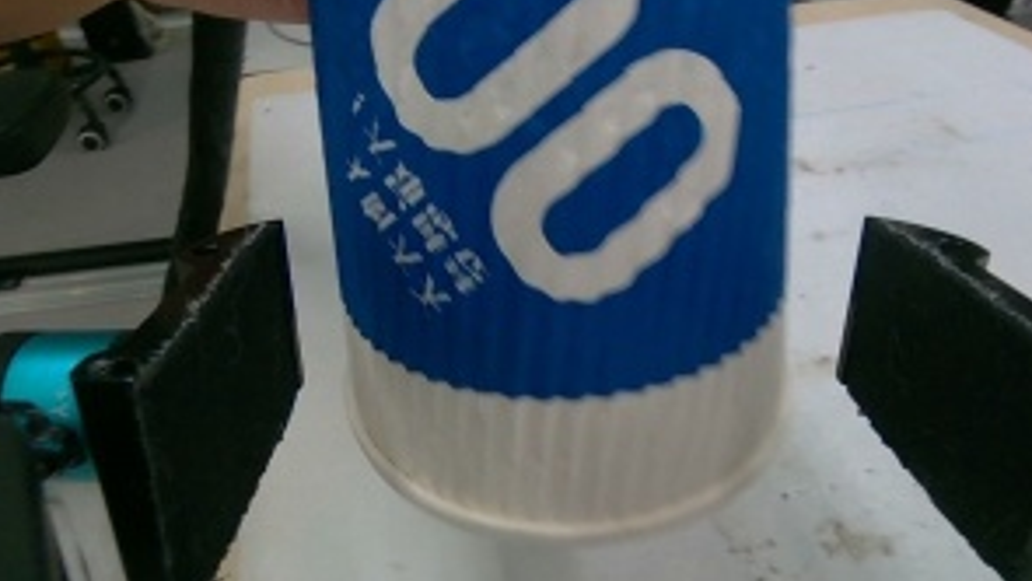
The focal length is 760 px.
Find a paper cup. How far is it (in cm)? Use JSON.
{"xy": [550, 19], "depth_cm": 8.0}
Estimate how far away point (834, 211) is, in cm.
35.8
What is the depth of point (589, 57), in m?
0.08
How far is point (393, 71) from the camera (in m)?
0.09
